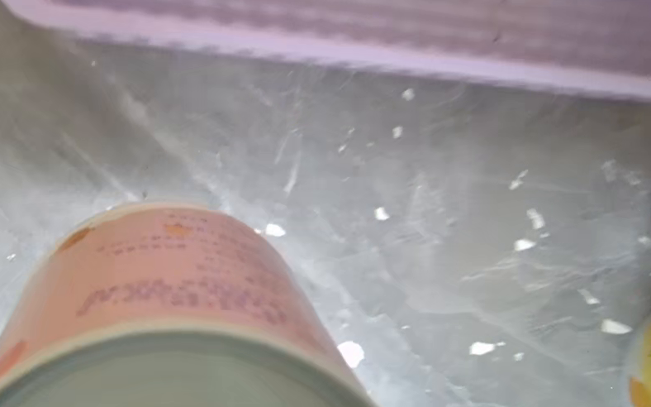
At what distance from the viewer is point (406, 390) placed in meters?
0.307

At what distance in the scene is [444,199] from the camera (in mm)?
305

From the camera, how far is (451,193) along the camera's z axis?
306mm

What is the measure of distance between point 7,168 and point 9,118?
0.020 meters

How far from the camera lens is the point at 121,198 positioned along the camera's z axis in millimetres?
235

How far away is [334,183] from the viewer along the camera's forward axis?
279mm

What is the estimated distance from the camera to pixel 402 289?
0.300 metres

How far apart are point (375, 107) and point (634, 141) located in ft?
0.481

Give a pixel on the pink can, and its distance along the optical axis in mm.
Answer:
(161,280), 81 mm

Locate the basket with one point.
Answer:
[306, 48]

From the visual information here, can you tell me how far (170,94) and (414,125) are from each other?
12.1 centimetres

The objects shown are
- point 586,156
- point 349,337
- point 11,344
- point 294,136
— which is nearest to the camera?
point 11,344

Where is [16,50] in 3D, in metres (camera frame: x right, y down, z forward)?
(-0.131, -0.061, 0.208)

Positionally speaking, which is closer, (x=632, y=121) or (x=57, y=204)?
(x=57, y=204)

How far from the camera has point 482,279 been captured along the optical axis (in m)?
0.319

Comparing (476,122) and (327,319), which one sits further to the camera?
(476,122)

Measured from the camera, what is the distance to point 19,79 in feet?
0.689

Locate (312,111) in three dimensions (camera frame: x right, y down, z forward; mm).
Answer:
(-8, -41, 270)

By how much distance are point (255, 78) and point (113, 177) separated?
0.258ft
